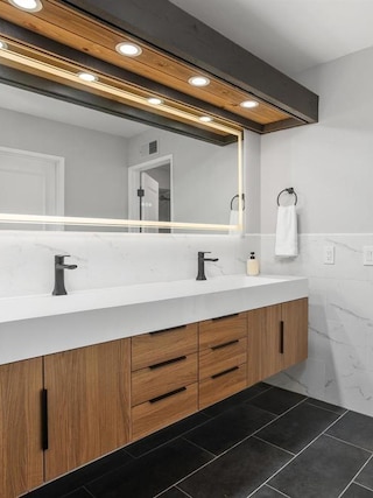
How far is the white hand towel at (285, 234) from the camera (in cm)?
263.7
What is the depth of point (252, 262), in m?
2.71
